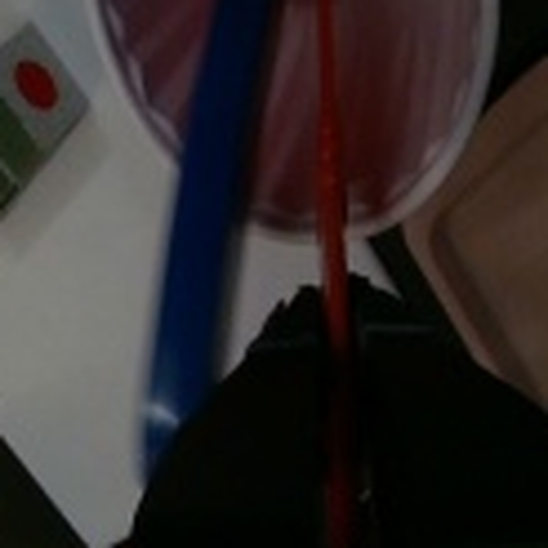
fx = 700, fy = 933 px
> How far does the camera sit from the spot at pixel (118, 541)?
Approximately 47.3 cm.
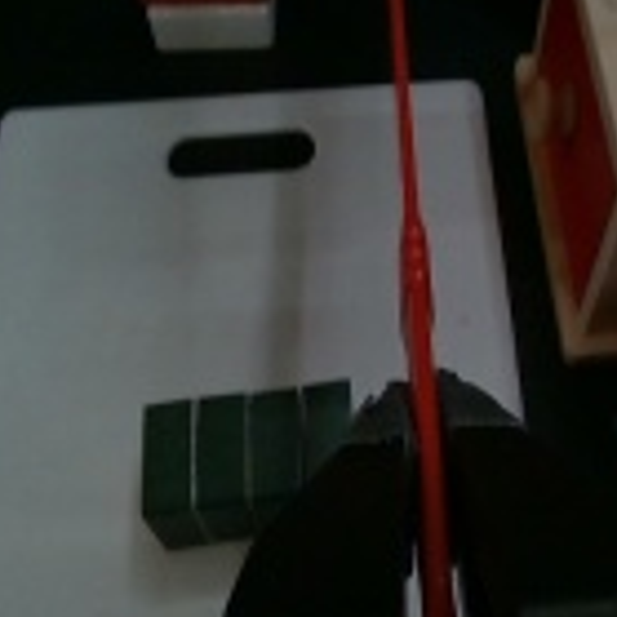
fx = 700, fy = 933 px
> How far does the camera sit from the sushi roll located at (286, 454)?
Approximately 27.0 cm.
